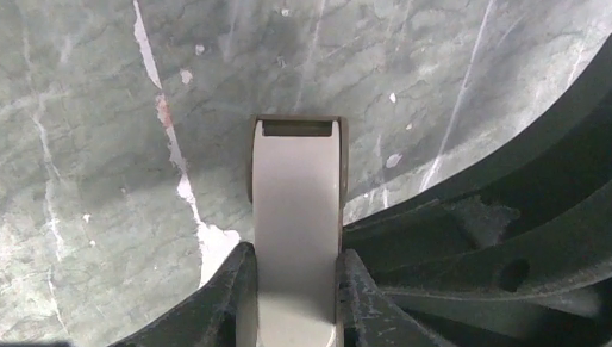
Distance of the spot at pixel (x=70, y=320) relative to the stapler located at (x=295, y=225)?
9.3 cm

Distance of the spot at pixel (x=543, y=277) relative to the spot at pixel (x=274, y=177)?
6.7 cm

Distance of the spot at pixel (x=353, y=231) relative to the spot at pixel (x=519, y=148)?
5.9 cm

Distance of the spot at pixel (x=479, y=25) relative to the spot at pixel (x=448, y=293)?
12.0 cm

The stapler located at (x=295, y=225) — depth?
13.0 cm

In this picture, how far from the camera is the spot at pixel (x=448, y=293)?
13.0 cm

